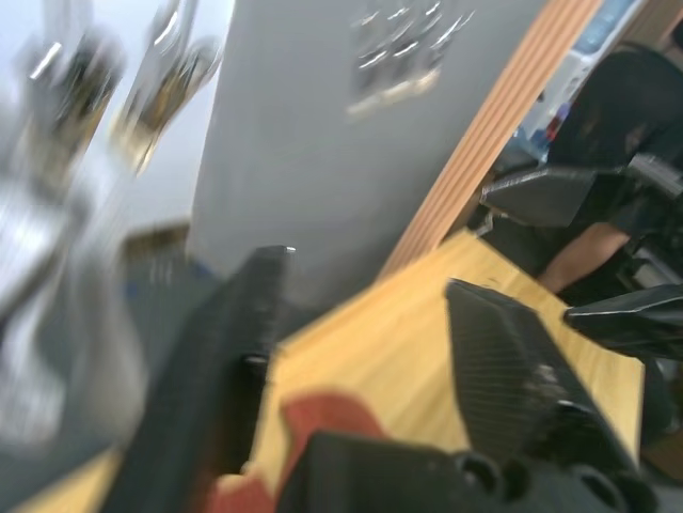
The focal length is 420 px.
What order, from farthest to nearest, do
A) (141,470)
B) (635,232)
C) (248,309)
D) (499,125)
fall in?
(499,125) > (635,232) > (248,309) > (141,470)

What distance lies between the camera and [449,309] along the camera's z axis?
0.104m

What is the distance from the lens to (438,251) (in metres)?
0.549

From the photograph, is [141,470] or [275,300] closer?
[141,470]

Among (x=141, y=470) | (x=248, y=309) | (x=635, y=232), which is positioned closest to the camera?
(x=141, y=470)

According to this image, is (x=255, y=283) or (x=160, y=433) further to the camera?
(x=255, y=283)

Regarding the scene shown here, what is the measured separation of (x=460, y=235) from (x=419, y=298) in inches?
7.04

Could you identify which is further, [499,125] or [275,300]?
[499,125]

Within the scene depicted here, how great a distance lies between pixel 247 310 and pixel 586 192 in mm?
173

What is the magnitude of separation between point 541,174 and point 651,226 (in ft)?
0.173

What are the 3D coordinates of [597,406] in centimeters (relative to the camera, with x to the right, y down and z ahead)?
(3.9, 2.3, 6.3)

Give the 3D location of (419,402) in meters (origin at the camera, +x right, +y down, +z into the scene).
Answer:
(0.063, 0.115, 0.331)

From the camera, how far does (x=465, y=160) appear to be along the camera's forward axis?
0.536m

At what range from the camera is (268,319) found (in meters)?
0.072

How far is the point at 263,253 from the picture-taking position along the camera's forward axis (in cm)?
9.3

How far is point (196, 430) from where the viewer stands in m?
0.059

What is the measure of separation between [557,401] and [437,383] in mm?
305

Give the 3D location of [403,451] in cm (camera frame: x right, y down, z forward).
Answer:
(0.7, 2.3, 4.9)

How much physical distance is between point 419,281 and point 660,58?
0.795 m

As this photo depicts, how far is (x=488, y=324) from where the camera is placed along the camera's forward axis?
0.270ft

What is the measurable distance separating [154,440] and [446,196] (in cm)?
54.5

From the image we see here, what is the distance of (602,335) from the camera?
5.85 inches

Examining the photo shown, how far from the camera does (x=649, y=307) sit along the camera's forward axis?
0.140 meters
